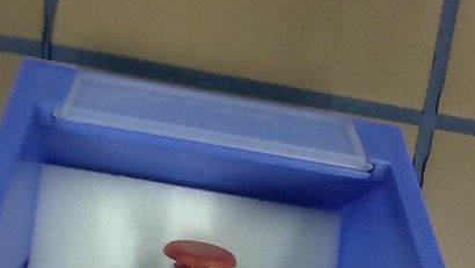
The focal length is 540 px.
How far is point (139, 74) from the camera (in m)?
0.321
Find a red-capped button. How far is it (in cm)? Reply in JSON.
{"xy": [196, 258], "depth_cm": 27.0}
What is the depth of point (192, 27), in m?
0.321
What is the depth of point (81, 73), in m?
0.270
